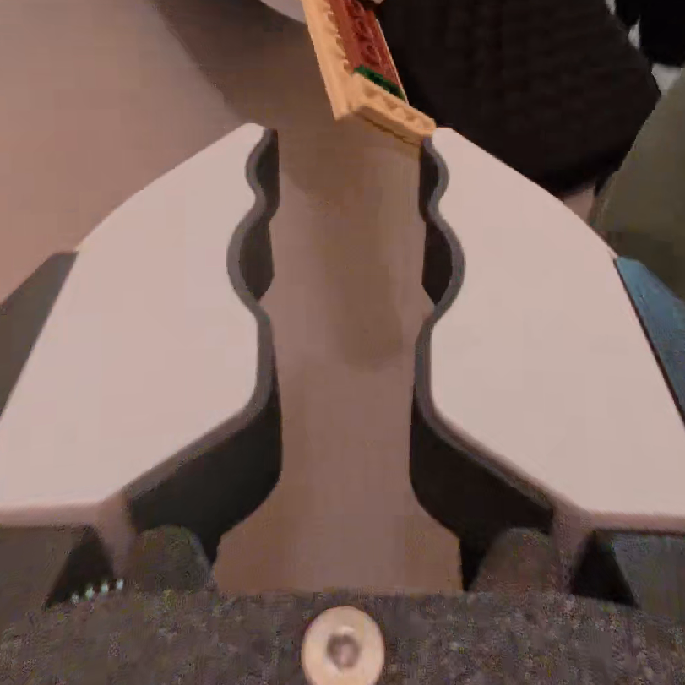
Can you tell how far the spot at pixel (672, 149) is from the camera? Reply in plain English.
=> The distance between the lens and the spot at pixel (672, 149) is 0.24 meters.
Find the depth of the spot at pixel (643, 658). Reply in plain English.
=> The spot at pixel (643, 658) appears at a camera distance of 0.06 meters.
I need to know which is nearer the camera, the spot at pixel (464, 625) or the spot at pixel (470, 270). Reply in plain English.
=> When the spot at pixel (464, 625) and the spot at pixel (470, 270) are compared by distance to the camera, the closer is the spot at pixel (464, 625).
